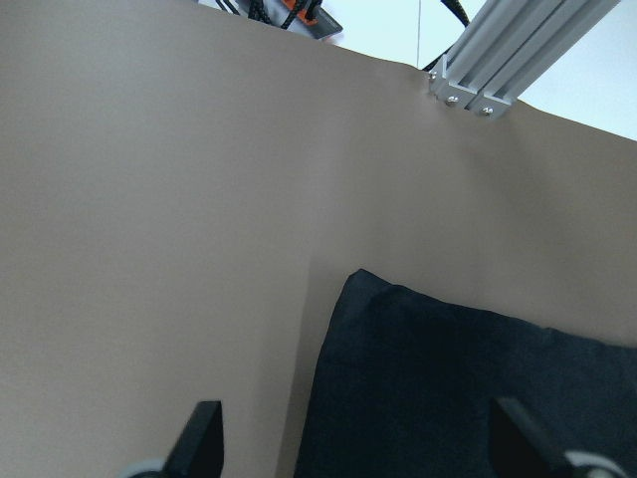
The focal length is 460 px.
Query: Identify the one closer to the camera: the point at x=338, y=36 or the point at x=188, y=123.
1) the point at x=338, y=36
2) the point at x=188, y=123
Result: 2
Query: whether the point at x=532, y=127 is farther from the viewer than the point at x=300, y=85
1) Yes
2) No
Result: 1
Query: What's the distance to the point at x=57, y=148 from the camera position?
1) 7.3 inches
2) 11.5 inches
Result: 2
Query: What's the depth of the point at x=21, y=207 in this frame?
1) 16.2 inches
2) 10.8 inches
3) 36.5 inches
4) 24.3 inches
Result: 2
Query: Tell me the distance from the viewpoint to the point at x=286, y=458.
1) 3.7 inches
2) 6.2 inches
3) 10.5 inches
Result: 3
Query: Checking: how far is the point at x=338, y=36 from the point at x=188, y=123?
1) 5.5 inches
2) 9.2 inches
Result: 2
